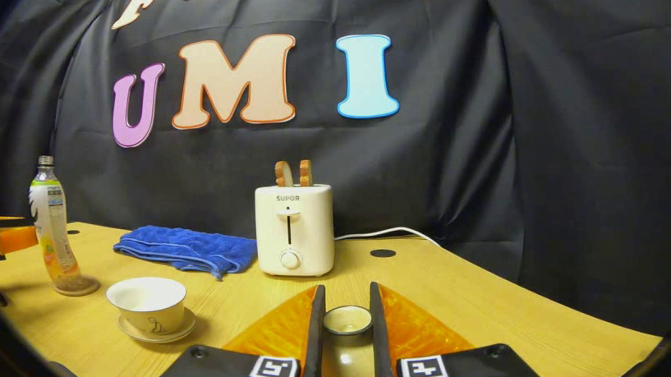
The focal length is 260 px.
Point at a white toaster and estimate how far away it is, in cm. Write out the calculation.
Pixel: (294, 230)
Edge pixels: (256, 232), (333, 229)
Size in pixels = sqrt((333 - 256)^2 + (232 - 229)^2) = 77 px
Physical size: about 13.4 cm
Depth = focal length * physical size / size in pixels = 260 * 13.4 / 77 = 45.2 cm
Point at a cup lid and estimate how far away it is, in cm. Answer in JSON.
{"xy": [346, 320], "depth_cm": 11.1}
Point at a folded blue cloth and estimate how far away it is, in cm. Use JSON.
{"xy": [186, 248], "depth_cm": 44.5}
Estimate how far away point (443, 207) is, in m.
0.764
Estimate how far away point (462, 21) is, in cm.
76.1
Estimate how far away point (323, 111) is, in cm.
75.4
